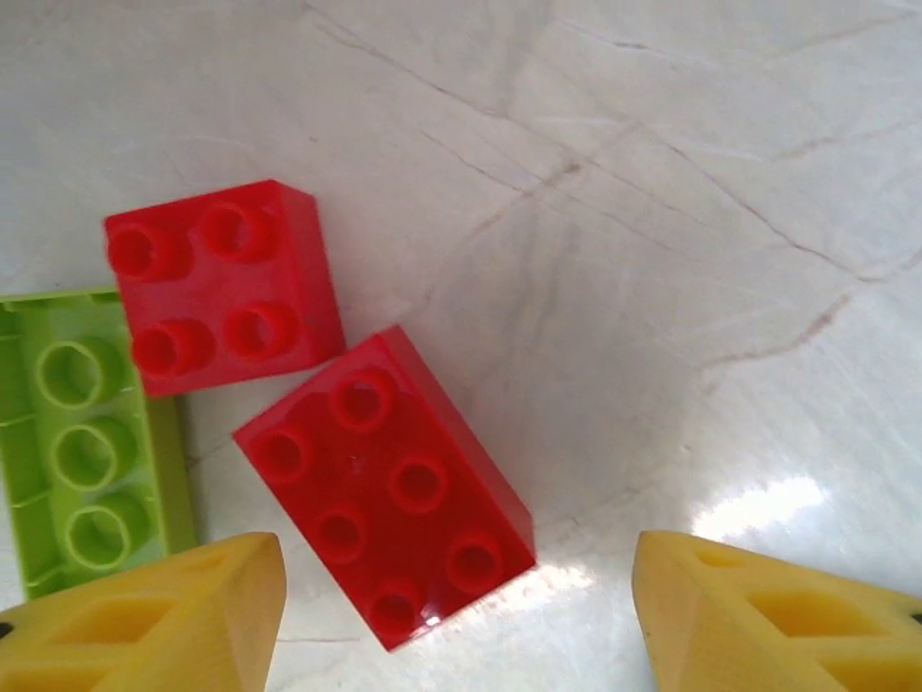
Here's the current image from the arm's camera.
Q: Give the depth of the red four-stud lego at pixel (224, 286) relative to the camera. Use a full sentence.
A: The z-distance from the camera to the red four-stud lego at pixel (224, 286) is 9.3 cm.
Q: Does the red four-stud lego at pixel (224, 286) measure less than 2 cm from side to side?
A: no
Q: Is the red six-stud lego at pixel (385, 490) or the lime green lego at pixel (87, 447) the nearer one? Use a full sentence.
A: Between the red six-stud lego at pixel (385, 490) and the lime green lego at pixel (87, 447), the lens is nearest to the red six-stud lego.
